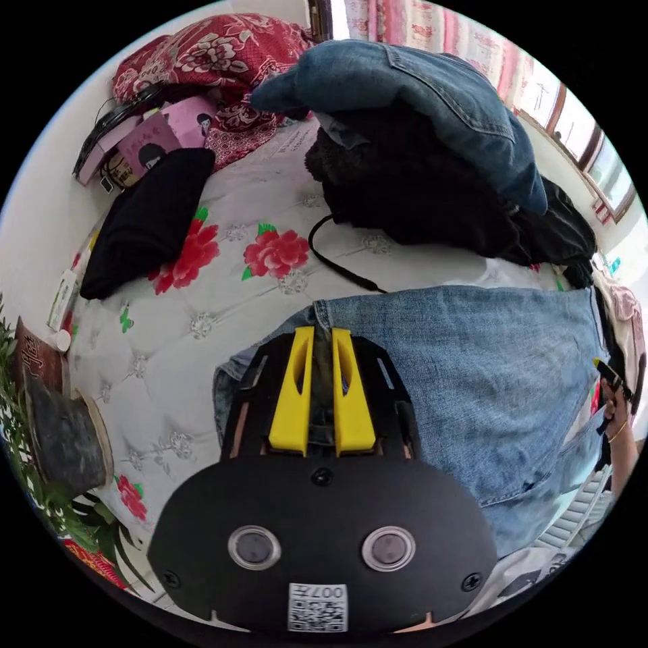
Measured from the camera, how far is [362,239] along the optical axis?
0.228m

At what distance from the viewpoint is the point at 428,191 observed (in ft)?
0.500

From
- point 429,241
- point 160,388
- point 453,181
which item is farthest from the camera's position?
point 429,241

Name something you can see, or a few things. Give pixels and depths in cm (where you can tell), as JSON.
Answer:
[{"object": "quilted floral bed cover", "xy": [223, 269], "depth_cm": 21.5}, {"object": "folded black garment", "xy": [144, 223]}, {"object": "red patterned pillow", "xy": [223, 48]}]

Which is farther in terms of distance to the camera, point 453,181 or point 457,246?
point 457,246

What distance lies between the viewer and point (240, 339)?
0.624 feet

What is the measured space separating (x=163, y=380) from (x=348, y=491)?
0.246 meters

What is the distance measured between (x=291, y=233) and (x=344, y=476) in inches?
10.06

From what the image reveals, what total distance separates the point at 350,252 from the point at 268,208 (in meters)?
0.149

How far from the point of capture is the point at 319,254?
215mm

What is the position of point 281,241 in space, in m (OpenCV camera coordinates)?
(-0.058, -0.113, 0.226)

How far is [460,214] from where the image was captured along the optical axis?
0.162 metres

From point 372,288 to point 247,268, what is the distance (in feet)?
0.496

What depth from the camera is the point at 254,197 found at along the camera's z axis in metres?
0.257

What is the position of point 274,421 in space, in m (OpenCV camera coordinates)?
(-0.020, 0.035, 0.067)

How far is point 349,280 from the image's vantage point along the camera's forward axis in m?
0.209

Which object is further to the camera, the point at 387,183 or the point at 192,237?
the point at 192,237

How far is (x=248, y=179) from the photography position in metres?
0.277
